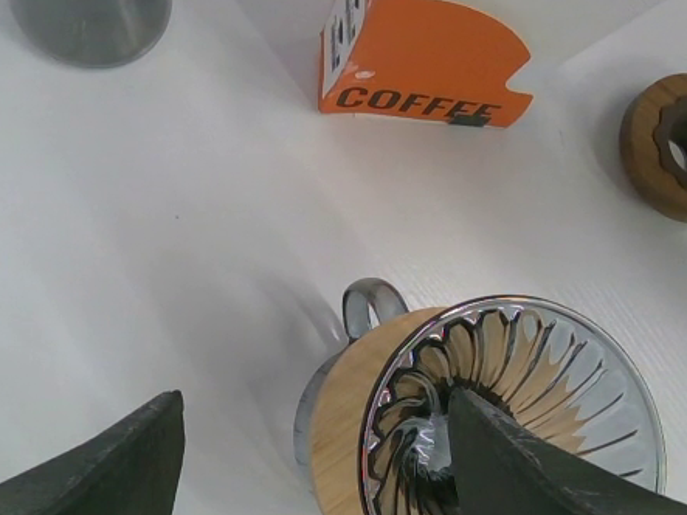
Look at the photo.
**In the left-right direction, how far is the orange pack from the fingers in cm? Leave out the unit. Count left as positive.**
-4.4

**With 16 centimetres more along my pointing direction, would I still be short of the orange pack? Reply YES or NO.**
YES

